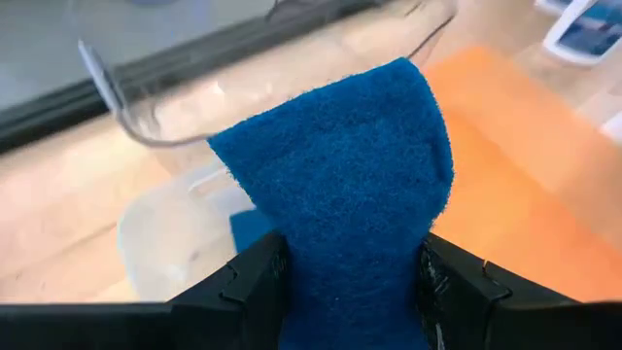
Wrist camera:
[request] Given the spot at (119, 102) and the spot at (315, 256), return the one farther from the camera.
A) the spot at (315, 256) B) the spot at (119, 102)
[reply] B
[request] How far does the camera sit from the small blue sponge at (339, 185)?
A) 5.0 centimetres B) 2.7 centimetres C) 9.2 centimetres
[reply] C
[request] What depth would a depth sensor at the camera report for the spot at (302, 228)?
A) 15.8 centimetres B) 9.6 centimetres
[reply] B
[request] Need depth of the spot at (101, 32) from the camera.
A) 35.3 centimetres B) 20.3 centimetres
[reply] A
